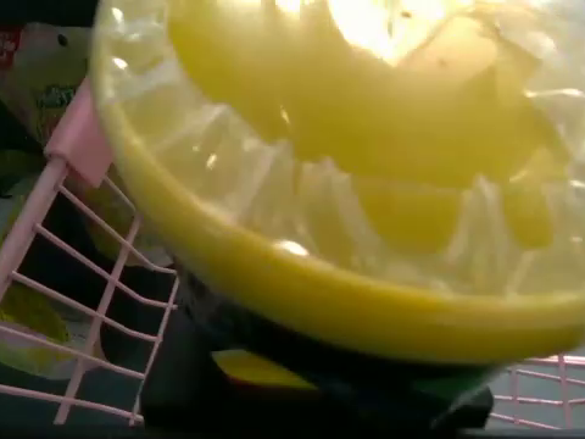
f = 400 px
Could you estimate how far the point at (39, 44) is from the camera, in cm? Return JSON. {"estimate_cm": 26.3}
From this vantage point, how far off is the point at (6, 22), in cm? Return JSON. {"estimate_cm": 26.6}
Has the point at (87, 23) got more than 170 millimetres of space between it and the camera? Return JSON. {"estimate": true}
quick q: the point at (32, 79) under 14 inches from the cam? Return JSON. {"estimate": true}
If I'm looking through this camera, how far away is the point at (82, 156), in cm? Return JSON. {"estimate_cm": 17.3}
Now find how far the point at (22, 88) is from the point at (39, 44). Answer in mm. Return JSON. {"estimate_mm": 40}
